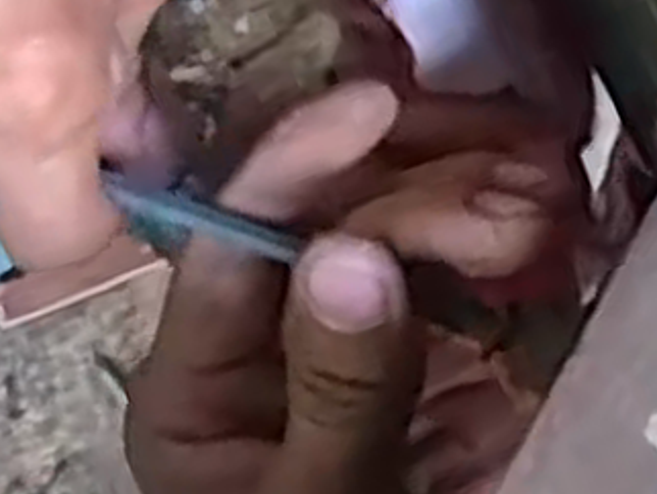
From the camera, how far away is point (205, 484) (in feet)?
0.955

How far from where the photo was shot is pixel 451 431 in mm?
318

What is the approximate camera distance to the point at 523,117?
1.018ft

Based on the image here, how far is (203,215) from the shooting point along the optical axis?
0.913 feet

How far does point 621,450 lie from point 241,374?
9.5 centimetres

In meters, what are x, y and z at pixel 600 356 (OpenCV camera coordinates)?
(0.041, 0.016, 0.224)

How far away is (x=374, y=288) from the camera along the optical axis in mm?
255

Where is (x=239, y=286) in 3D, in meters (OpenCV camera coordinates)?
(-0.017, 0.008, 0.284)

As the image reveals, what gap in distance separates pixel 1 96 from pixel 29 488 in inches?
16.99

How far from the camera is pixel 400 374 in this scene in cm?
26.8

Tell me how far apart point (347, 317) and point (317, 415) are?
20 millimetres

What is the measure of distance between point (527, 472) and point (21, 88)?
9.9 centimetres

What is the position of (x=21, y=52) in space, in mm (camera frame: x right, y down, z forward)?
(-49, -31, 237)

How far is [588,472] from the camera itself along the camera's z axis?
0.217 metres

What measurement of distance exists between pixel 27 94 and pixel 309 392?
2.88 inches

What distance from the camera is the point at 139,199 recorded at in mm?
280

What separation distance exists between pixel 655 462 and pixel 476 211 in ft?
0.187

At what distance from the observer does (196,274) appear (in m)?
0.286
